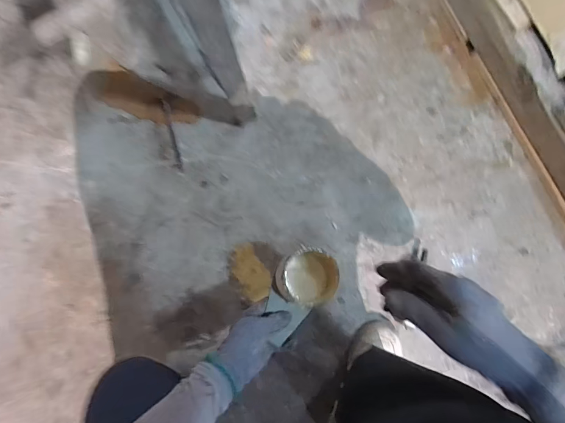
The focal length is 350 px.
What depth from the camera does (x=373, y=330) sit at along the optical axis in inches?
25.74

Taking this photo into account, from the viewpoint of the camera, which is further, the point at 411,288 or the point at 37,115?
the point at 37,115

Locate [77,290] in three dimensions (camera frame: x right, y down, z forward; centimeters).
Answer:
(-41.7, 16.1, 70.3)

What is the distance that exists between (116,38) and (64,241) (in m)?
0.44

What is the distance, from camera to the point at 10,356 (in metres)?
0.69

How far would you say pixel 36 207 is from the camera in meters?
0.71

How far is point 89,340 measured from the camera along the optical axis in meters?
0.69

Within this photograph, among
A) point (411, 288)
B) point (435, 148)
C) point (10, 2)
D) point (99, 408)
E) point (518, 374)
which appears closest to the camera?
point (518, 374)

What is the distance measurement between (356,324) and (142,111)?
607 millimetres

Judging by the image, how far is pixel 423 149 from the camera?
0.70 meters

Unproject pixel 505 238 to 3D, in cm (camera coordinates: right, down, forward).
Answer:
(43.5, 5.4, 67.3)

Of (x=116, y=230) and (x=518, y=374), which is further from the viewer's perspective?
(x=116, y=230)

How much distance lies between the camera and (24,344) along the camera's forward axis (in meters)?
0.69

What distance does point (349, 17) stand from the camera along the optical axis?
0.72 metres

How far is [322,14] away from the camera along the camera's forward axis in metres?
0.73

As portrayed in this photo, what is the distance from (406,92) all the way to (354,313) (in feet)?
1.48

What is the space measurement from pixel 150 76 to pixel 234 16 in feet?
0.71

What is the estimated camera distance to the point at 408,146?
0.70 metres

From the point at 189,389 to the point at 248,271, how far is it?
0.31 m

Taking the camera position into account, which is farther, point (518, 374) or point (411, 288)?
point (411, 288)

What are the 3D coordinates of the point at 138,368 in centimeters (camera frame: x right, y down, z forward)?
(-19.6, 21.5, 46.7)

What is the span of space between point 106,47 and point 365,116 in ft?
1.83

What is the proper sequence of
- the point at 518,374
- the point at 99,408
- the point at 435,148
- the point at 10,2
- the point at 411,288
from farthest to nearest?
the point at 10,2 > the point at 435,148 > the point at 99,408 > the point at 411,288 > the point at 518,374
